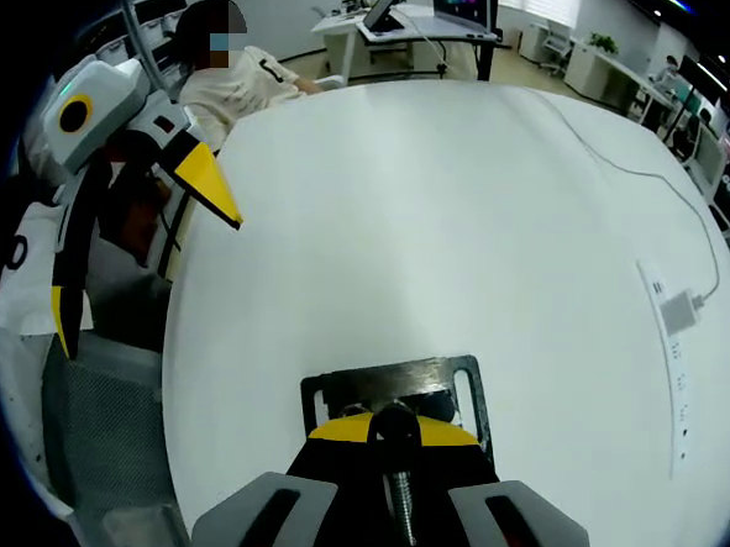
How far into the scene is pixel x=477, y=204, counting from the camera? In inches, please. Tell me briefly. Depth: 9.9 inches.
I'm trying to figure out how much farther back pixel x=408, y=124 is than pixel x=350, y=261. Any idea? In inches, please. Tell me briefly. Roughly 3.6 inches farther from the camera.
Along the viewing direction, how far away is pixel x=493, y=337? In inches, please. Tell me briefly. 7.5 inches, roughly.
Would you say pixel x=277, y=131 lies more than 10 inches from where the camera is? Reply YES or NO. YES
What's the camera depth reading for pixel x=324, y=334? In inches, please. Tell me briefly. About 8.3 inches from the camera.
